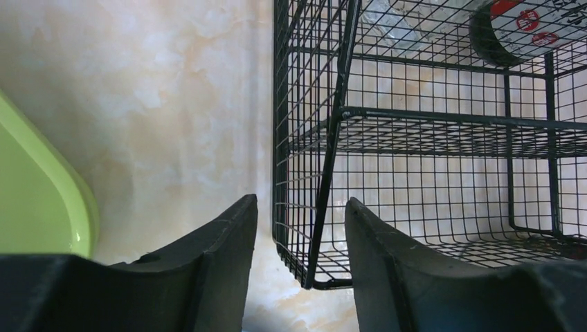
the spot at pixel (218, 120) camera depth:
24.5 centimetres.
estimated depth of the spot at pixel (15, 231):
20.8 centimetres.
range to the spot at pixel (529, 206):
31.2 centimetres.
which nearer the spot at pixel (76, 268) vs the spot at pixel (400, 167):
The spot at pixel (76, 268).
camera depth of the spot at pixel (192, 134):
24.0 centimetres.
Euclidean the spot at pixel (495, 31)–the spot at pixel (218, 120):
23.0 centimetres.
